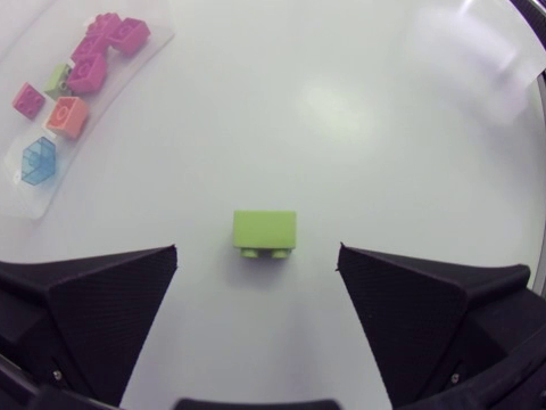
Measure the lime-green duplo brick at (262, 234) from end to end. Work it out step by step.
Physical size ≈ 3.1 cm
Opposite edges: (233, 234), (295, 234)
Apparent size = 295 - 233 = 62 px
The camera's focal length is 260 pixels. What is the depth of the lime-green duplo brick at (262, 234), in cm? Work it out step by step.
Distance from the camera = focal length · physical size / apparent size = 260 · 3.1 / 62 = 13.0 cm
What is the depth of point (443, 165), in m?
0.160
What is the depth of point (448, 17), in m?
0.211
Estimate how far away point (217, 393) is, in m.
0.128
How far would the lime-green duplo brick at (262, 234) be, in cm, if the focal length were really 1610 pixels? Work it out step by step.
Distance from the camera = focal length · physical size / apparent size = 1610 · 3.1 / 62 = 80.5 cm
